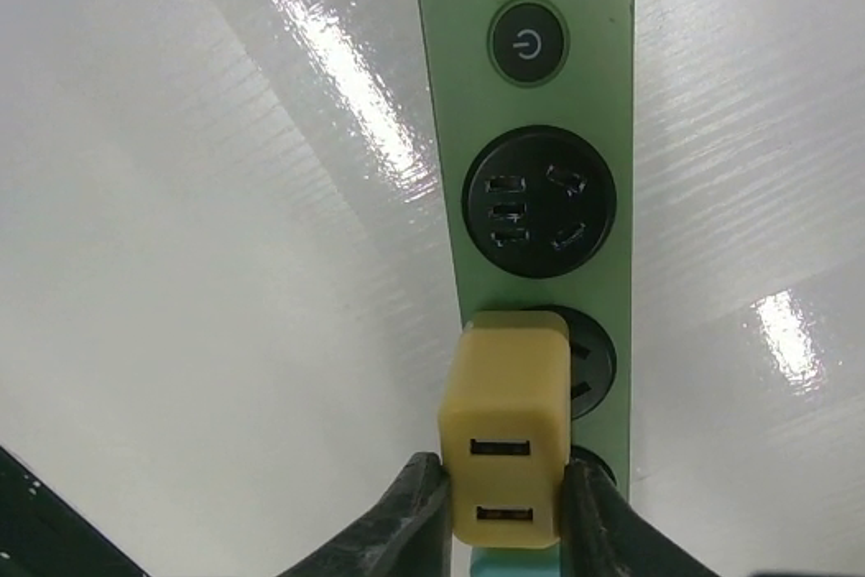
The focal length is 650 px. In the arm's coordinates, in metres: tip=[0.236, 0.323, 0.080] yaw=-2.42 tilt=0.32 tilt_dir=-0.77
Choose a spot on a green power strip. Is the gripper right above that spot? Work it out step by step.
Green power strip: at (517, 64)
Spot straight below the gripper: (511, 462)
Offset right in the picture ~ 0.001 m
Offset up in the picture ~ 0.079 m
Picture right, in the arm's axes = (cos(yaw), sin(yaw)) = (cos(-2.42), sin(-2.42)) = (-0.751, -0.661)
Picture up, in the arm's axes = (-sin(yaw), cos(yaw)) = (0.661, -0.751)
Move = offset right * picture right + offset up * picture up = 0.001 * (-0.751, -0.661) + 0.079 * (0.661, -0.751) = (0.051, -0.060) m
New position = tip + move = (0.236, 0.323) + (0.051, -0.060) = (0.287, 0.263) m
Length of the move = sqrt(0.051**2 + (-0.060)**2) = 0.079 m
Lined up (within 0.02 m)? 0.079 >= 0.02, so no
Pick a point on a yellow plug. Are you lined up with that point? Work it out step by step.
Yellow plug: at (505, 403)
Spot straight below the gripper: (511, 462)
Offset right in the picture ~ 0.000 m
Offset up in the picture ~ 0.023 m
Picture right, in the arm's axes = (cos(yaw), sin(yaw)) = (cos(-2.42), sin(-2.42)) = (-0.751, -0.661)
Picture up, in the arm's axes = (-sin(yaw), cos(yaw)) = (0.661, -0.751)
Move = offset right * picture right + offset up * picture up = 0.000 * (-0.751, -0.661) + 0.023 * (0.661, -0.751) = (0.015, -0.017) m
New position = tip + move = (0.236, 0.323) + (0.015, -0.017) = (0.251, 0.306) m
Length of the move = sqrt(0.015**2 + (-0.017)**2) = 0.023 m
Lined up (within 0.02 m)? 0.023 >= 0.02, so no
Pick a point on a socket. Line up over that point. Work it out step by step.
Socket: at (538, 184)
Spot straight below the gripper: (511, 462)
Offset right in the picture ~ 0.005 m
Offset up in the picture ~ 0.054 m
Picture right, in the arm's axes = (cos(yaw), sin(yaw)) = (cos(-2.42), sin(-2.42)) = (-0.751, -0.661)
Picture up, in the arm's axes = (-sin(yaw), cos(yaw)) = (0.661, -0.751)
Move = offset right * picture right + offset up * picture up = 0.005 * (-0.751, -0.661) + 0.054 * (0.661, -0.751) = (0.032, -0.044) m
New position = tip + move = (0.236, 0.323) + (0.032, -0.044) = (0.268, 0.279) m
Length of the move = sqrt(0.032**2 + (-0.044)**2) = 0.054 m
Already lined up (within 0.02 m)? 0.054 >= 0.02, so no
